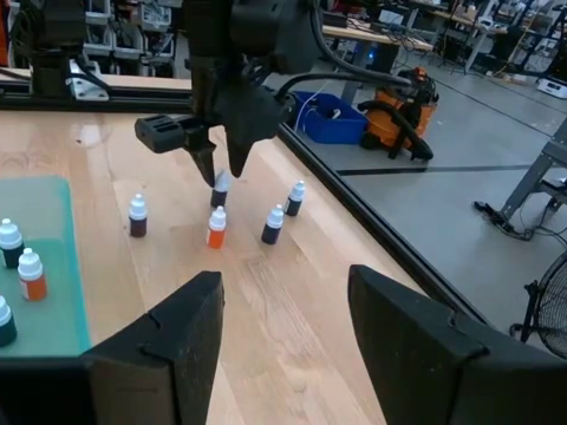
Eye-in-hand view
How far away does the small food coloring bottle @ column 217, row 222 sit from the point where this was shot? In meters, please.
0.40 meters
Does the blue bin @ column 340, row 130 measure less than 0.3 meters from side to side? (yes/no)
no
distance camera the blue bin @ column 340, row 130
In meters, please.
2.77 meters
